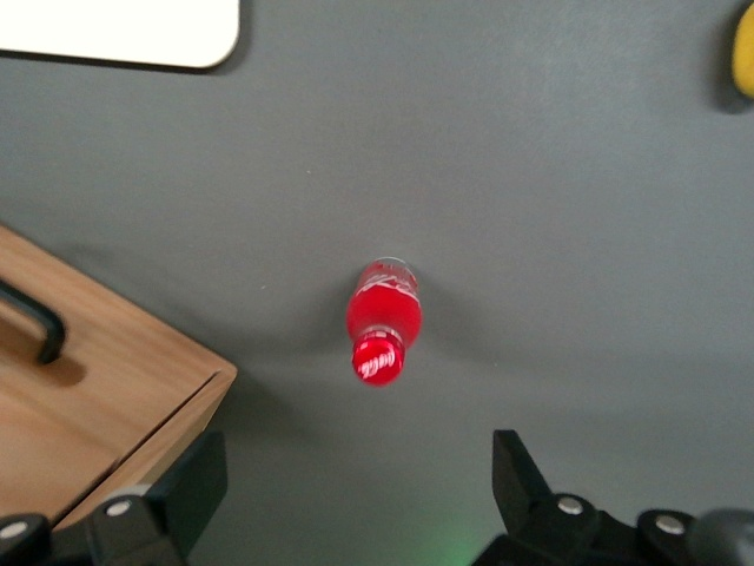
> Do you know how wide the red cap at <378, 350> is?
Probably around 2.6 centimeters.
> I need to know which is nearer the camera, the red cap at <378, 350> or the bottle at <383, 315>.
The red cap is closer.
> How far would I have to move to get from the bottle at <383, 315> to the red cap at <378, 350> in a straight line?
Estimated: 3.9 centimeters.
